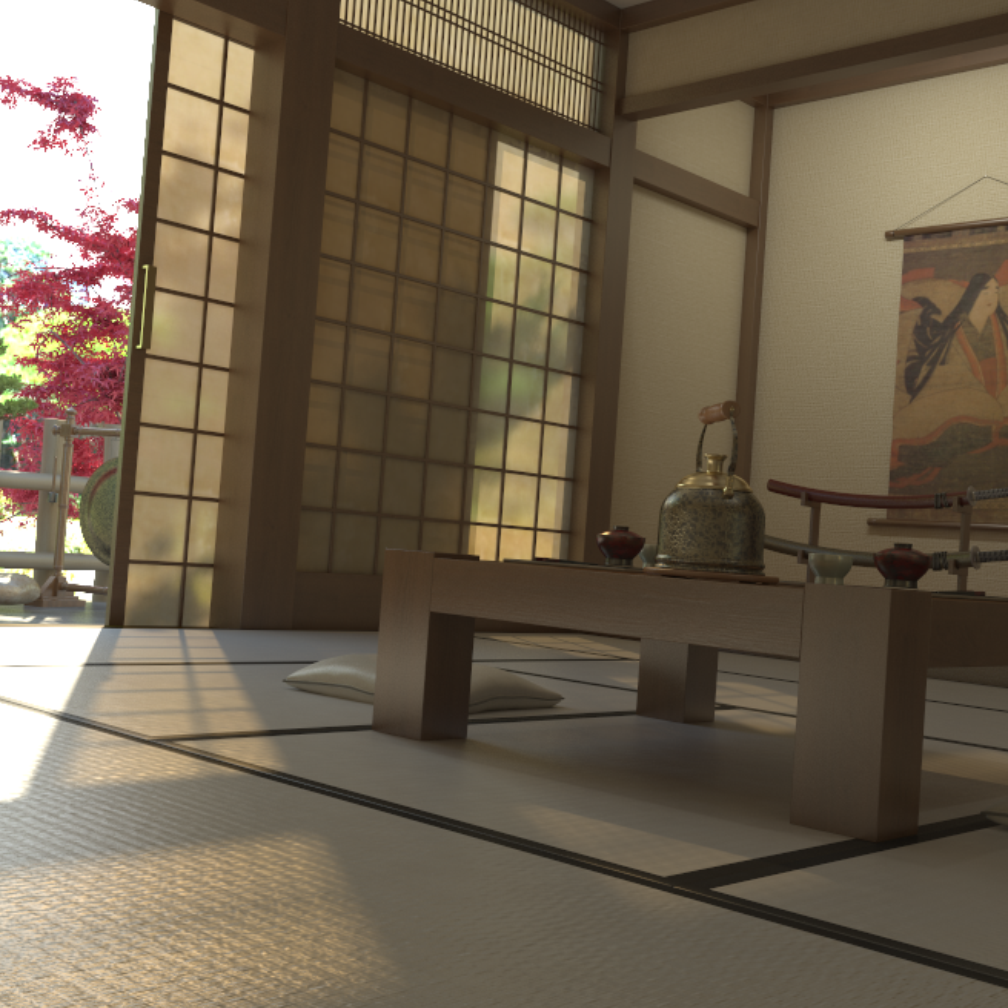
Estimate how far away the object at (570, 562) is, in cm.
286.2
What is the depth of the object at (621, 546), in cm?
276.7
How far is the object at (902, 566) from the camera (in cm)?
246.4
